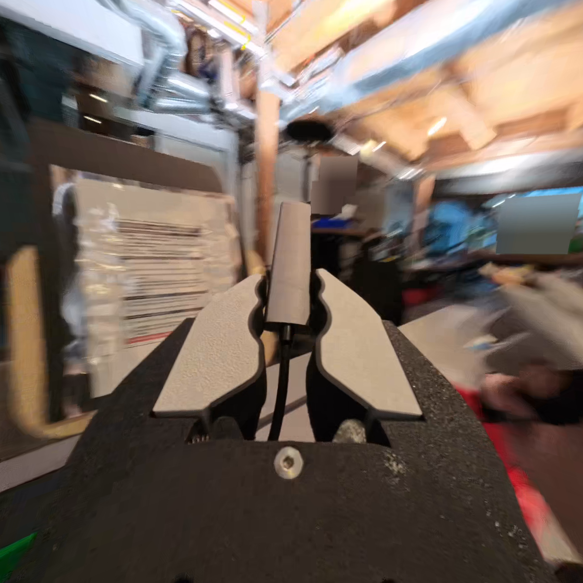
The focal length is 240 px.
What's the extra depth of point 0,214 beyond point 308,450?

3.20 m

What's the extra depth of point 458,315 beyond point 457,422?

1.45 m

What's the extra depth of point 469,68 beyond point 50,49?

0.63 m

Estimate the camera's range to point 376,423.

0.06 m

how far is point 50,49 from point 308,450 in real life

4.31 m

